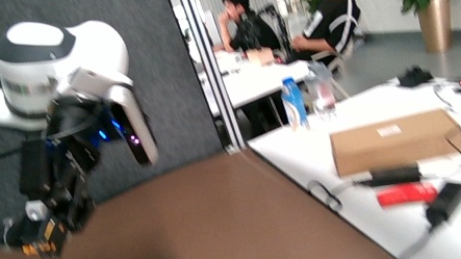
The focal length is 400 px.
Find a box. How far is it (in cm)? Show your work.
Location: (404, 140)
Opposite edges: (333, 156), (460, 128)
Size in the image = √((460 - 333)² + (156 - 128)²) = 130 px
Actual size ≈ 29.7 cm
Depth = focal length · actual size / size in the image = 400 · 29.7 / 130 = 91.4 cm
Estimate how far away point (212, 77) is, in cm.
136.9
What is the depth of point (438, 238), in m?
0.724
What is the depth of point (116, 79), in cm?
51.6
